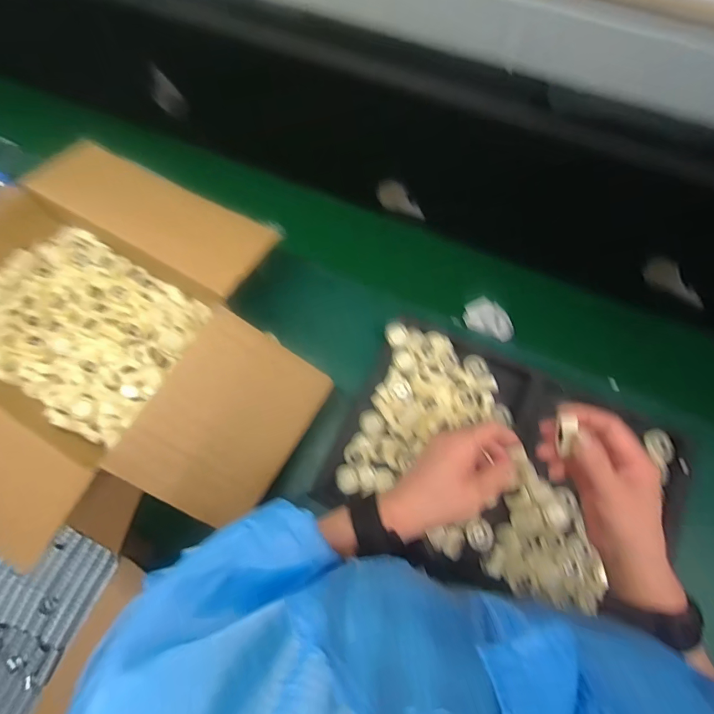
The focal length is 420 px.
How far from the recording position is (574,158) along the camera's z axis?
27.11 inches

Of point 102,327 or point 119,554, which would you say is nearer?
point 102,327

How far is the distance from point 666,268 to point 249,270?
56.2 centimetres

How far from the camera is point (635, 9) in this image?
0.783 ft

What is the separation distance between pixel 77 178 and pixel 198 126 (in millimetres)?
470

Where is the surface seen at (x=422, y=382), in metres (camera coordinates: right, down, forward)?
(0.084, 0.032, 0.535)

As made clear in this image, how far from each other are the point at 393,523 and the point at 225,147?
94.9 cm

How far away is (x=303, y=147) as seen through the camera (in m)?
0.970

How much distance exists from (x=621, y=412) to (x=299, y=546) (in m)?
0.487

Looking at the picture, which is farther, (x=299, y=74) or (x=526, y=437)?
(x=299, y=74)

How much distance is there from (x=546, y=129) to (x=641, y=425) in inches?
19.89

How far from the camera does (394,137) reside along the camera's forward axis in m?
0.904

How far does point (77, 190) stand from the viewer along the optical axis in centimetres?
55.4

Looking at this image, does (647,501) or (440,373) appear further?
(440,373)

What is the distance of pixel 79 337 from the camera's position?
0.562 m

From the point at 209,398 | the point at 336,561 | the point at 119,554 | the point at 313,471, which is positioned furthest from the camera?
the point at 119,554

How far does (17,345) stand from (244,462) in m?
0.349

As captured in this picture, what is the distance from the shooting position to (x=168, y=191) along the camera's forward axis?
576 millimetres

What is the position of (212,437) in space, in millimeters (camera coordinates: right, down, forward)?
(-170, 95, 489)

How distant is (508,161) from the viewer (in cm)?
78.9

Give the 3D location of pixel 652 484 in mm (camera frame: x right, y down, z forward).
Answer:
(237, 102, 334)

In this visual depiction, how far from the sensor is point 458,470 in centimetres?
32.7

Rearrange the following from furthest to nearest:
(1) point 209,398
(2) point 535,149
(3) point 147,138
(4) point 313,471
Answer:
(3) point 147,138, (2) point 535,149, (4) point 313,471, (1) point 209,398
